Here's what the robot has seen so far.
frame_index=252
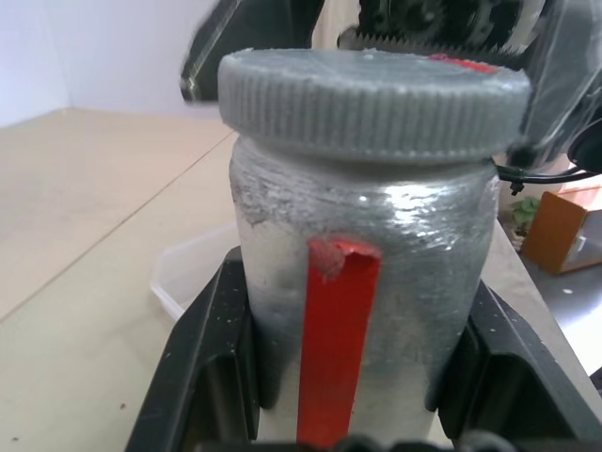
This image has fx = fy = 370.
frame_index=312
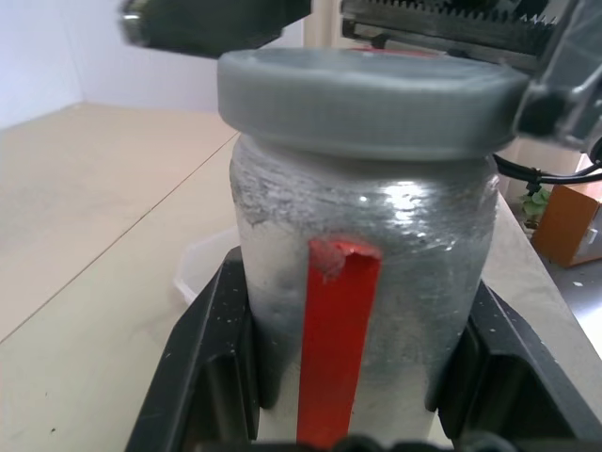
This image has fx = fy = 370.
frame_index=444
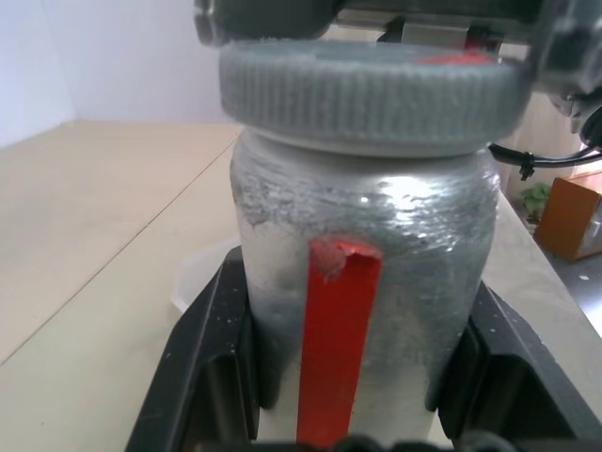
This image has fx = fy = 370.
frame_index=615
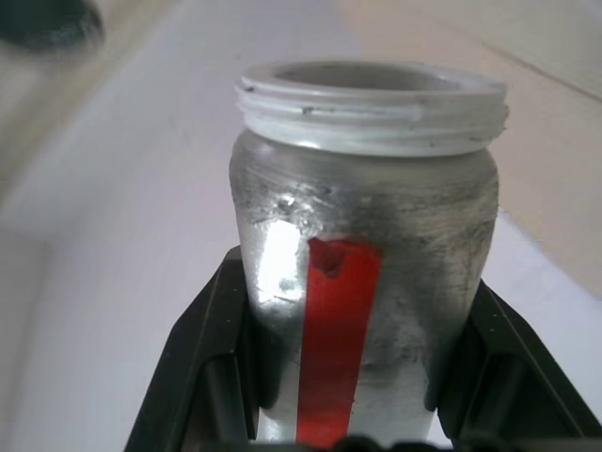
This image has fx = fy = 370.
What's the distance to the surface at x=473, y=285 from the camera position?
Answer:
6 cm
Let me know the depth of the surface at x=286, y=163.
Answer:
6 cm
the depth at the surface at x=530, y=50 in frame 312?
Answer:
8 cm
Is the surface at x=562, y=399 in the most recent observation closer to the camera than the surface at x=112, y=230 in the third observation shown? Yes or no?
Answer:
yes
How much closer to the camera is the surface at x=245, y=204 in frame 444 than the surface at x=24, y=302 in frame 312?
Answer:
18 cm
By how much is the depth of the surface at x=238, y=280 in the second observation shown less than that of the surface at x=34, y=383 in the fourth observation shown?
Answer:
71 cm
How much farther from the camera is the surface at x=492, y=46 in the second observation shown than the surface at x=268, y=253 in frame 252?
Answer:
2 cm
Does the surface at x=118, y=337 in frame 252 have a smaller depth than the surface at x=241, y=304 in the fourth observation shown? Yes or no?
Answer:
no
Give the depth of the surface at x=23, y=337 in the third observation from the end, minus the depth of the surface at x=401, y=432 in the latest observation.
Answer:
15 cm
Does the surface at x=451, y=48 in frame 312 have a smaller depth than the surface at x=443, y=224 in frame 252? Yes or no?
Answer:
no
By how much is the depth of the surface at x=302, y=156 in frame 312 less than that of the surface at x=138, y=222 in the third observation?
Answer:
30 cm
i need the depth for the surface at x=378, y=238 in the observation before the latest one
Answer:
5 cm
